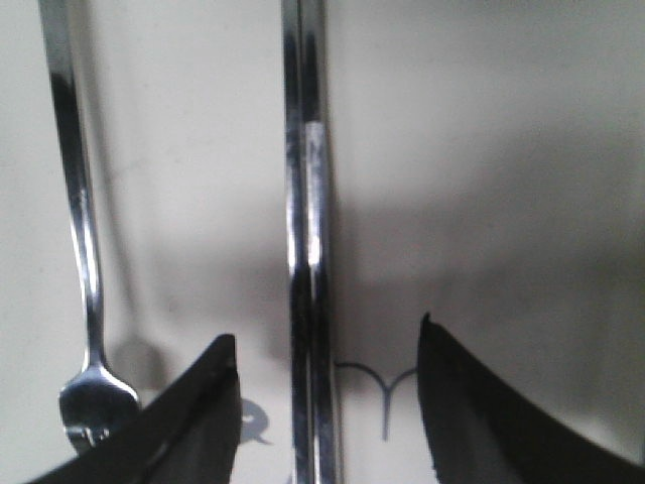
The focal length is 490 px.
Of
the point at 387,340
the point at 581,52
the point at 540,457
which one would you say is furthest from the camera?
the point at 387,340

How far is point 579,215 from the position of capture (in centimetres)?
12.2

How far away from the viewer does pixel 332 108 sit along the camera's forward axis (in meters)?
0.13

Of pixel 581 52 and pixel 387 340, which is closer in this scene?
pixel 581 52

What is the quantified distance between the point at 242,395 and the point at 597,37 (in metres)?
0.13

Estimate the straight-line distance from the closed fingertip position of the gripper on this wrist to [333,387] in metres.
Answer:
0.03

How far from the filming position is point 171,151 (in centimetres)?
13.4

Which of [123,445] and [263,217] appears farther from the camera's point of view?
[263,217]

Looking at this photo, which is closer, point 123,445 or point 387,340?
point 123,445

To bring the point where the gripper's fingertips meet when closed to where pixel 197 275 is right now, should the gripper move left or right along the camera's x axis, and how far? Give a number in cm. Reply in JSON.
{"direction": "left", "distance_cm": 3.8}

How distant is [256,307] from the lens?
5.50 inches

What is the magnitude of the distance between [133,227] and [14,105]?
4.5 cm

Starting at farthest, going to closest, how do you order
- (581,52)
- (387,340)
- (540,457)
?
1. (387,340)
2. (581,52)
3. (540,457)

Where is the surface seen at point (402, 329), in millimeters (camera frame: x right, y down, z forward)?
(23, 27, 135)

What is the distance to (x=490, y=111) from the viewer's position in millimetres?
121

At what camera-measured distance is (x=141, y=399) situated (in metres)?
0.15

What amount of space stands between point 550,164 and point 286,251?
70 mm

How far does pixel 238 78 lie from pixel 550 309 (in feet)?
0.33

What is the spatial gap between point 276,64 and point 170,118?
3.2 centimetres

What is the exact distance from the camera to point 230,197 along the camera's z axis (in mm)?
134

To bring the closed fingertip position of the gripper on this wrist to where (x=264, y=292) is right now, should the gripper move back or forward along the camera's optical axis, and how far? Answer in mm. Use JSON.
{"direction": "forward", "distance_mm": 22}

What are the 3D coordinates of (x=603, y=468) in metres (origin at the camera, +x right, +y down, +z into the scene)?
(0.035, 0.029, 0.062)

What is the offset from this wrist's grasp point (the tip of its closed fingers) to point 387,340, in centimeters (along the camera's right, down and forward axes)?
(1.6, -0.2, 2.0)

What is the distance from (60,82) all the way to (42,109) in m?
0.01

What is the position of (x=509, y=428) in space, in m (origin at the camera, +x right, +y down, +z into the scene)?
(0.028, 0.029, 0.073)

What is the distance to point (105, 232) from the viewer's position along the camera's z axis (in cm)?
14.1

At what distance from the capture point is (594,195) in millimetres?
121
